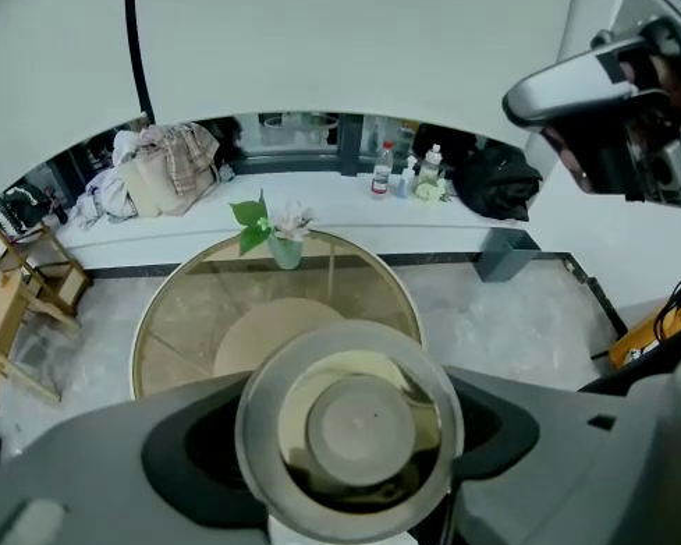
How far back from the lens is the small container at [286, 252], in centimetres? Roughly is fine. 43 cm
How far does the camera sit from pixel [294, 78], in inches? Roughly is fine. 23 in
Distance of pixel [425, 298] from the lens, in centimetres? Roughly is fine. 100 cm
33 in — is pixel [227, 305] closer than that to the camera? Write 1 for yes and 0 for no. 1
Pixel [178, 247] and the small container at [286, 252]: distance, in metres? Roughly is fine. 0.77 m
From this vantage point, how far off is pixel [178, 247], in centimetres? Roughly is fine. 85 cm
